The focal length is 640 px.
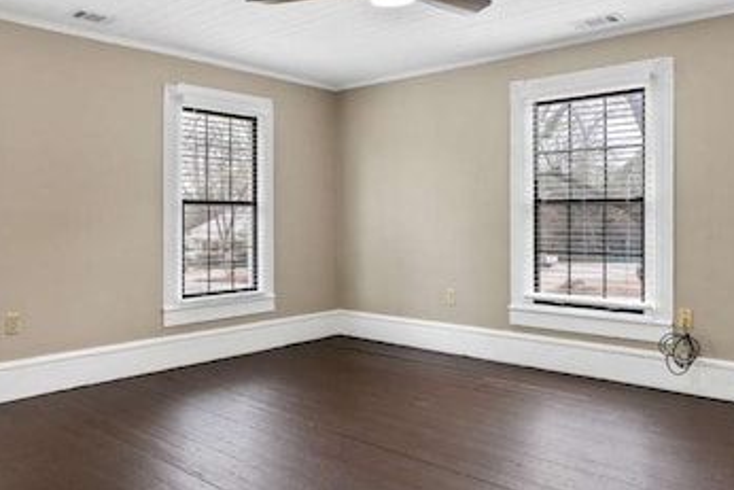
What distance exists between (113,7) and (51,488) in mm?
2862

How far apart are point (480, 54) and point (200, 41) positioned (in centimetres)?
222

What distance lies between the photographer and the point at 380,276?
20.2ft

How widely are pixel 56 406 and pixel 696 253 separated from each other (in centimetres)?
427

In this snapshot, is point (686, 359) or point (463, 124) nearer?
point (686, 359)

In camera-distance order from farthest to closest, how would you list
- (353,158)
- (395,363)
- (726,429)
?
(353,158)
(395,363)
(726,429)

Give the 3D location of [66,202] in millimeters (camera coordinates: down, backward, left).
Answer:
(-295, -4328, 2093)

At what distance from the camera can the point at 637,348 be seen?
4674 millimetres

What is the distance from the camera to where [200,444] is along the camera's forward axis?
11.0 ft

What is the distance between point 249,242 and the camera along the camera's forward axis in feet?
18.6

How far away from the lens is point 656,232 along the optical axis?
4586 millimetres

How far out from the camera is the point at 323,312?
636 cm

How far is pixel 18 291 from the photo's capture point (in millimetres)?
4087

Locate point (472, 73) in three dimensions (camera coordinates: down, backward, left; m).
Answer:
(-1.45, -5.47, -0.87)

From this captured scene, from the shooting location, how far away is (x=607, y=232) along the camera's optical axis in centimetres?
485

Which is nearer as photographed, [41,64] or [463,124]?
[41,64]

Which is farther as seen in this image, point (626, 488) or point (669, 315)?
point (669, 315)

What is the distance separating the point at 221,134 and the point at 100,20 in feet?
4.76

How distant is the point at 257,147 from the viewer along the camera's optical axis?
225 inches

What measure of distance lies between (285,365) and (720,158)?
3.41 meters

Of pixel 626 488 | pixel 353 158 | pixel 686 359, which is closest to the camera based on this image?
pixel 626 488

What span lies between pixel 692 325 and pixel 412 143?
8.79 feet

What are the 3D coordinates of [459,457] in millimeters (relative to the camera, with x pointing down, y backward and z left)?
(1056, -3272, -450)
